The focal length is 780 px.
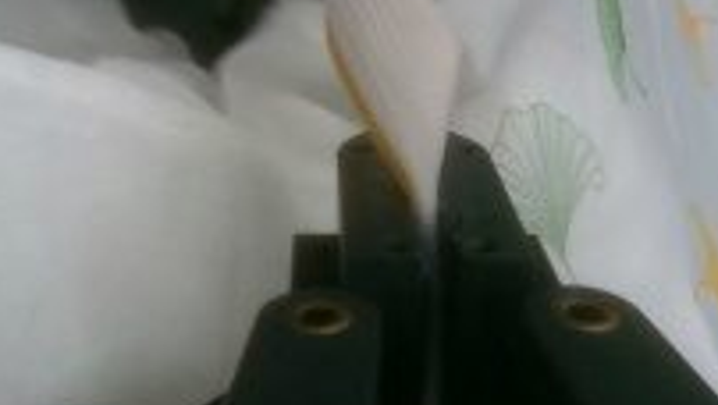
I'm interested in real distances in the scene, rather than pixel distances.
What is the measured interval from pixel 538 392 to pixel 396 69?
5.2 centimetres

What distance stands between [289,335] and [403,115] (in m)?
0.041

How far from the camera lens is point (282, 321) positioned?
71 mm

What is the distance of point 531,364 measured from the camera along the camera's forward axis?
70 mm

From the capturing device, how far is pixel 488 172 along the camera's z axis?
0.099 m

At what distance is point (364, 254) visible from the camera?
8.1 centimetres

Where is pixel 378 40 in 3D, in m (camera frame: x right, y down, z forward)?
(0.003, -0.023, 0.109)

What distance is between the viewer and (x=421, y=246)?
0.275 ft

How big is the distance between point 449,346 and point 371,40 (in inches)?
1.86

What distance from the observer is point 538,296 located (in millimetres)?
75

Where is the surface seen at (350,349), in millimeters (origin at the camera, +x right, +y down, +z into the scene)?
(-1, 12, 67)

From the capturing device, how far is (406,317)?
0.268 feet

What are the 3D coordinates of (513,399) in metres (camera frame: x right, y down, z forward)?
(0.015, 0.019, 0.078)

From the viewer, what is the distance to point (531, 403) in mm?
72

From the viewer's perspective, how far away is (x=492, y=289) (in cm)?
7.9
